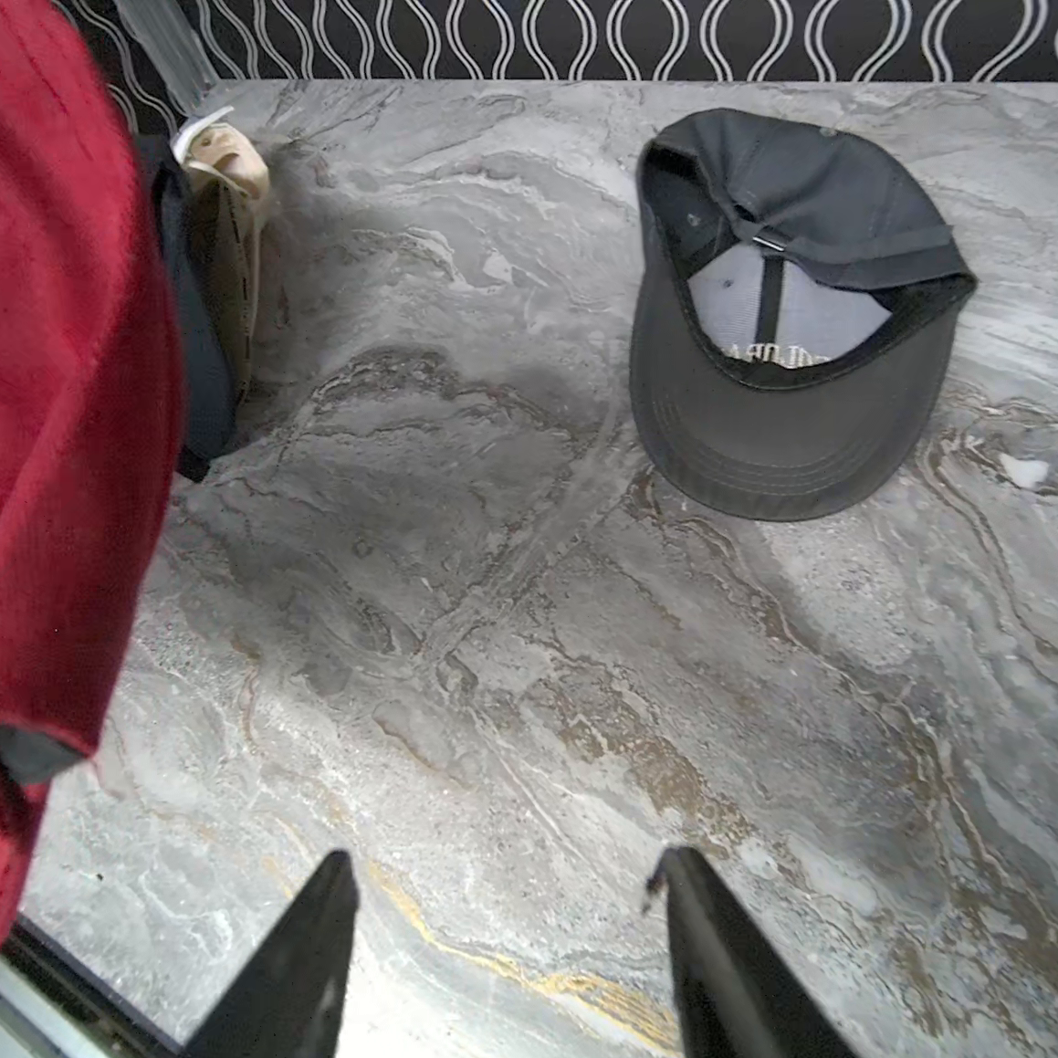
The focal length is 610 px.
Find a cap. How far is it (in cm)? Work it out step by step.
Position in the image: (807, 287)
Edges: (794, 519), (812, 125)
Size in the image = √((812 - 794)² + (519 - 125)²) = 394 px
Actual size ≈ 23.4 cm
Distance = focal length · actual size / size in the image = 610 · 23.4 / 394 = 36.2 cm
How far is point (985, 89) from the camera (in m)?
0.449
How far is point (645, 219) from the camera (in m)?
0.364
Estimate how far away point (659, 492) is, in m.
0.365
